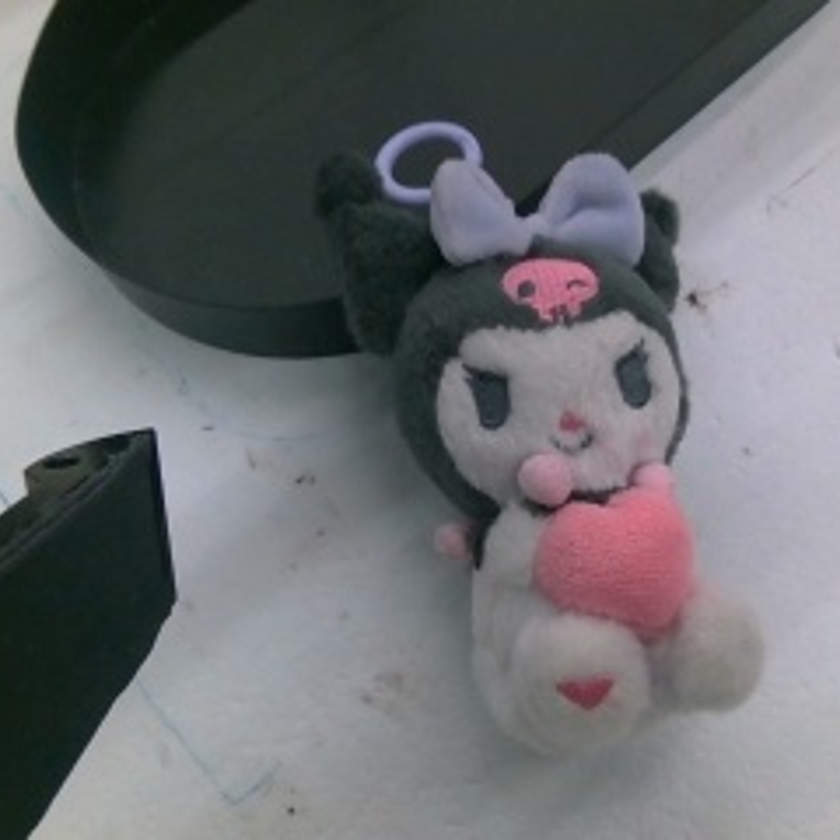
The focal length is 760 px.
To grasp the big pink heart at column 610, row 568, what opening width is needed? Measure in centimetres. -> 2.7 centimetres
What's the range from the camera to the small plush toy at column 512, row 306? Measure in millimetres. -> 147 millimetres
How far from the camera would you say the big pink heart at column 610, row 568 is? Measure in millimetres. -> 128 millimetres
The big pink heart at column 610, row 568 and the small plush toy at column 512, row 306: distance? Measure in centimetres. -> 5.3 centimetres
